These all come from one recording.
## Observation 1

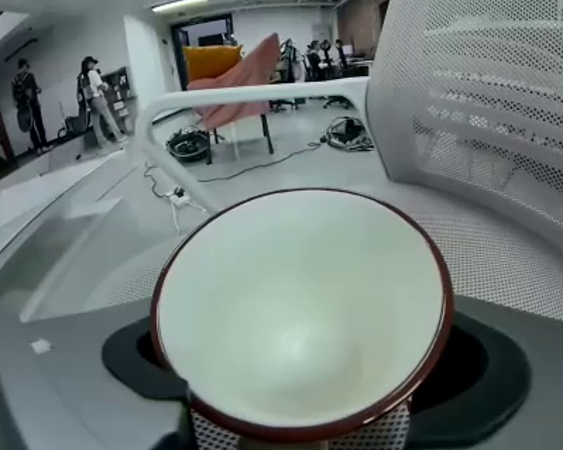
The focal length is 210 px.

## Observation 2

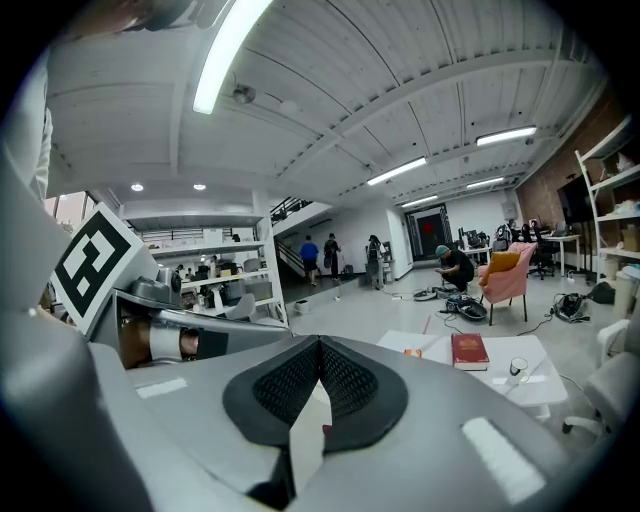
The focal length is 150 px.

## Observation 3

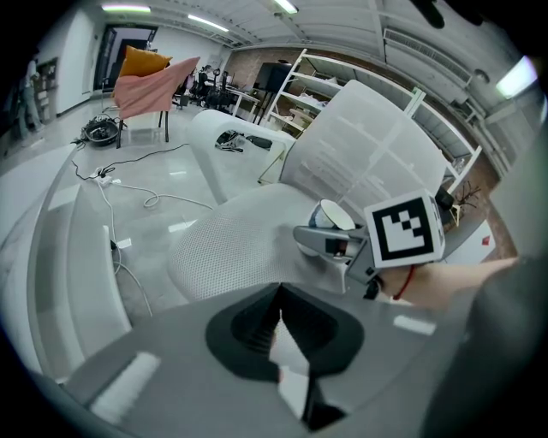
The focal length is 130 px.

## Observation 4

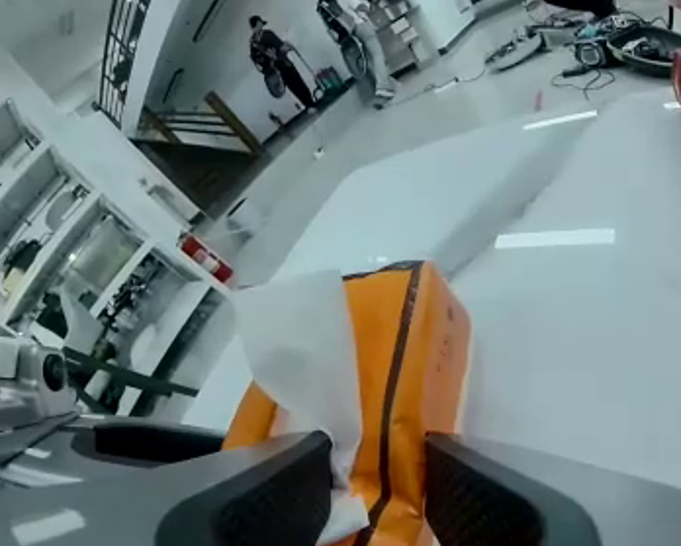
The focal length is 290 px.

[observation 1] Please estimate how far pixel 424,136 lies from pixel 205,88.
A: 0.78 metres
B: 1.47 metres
B
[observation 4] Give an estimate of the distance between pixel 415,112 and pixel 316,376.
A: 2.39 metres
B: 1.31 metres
A
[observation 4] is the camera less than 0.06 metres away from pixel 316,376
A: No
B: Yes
A
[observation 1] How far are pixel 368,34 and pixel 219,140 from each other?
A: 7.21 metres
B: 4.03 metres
B
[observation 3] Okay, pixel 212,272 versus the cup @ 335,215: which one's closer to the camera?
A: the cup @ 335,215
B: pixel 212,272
B
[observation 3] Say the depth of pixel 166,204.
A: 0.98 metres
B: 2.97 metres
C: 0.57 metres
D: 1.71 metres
C
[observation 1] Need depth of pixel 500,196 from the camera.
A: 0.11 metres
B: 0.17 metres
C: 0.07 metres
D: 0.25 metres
B
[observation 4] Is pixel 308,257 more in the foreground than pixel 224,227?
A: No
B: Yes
B
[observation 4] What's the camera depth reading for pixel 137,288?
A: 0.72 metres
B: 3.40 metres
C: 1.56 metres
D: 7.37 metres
B
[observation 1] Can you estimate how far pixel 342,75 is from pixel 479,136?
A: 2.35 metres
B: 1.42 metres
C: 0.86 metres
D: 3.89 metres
D
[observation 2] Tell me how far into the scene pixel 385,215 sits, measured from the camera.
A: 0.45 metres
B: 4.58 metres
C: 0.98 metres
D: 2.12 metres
B
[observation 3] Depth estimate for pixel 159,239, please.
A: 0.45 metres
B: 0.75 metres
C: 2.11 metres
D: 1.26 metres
A
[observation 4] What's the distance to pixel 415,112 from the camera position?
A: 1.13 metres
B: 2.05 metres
B
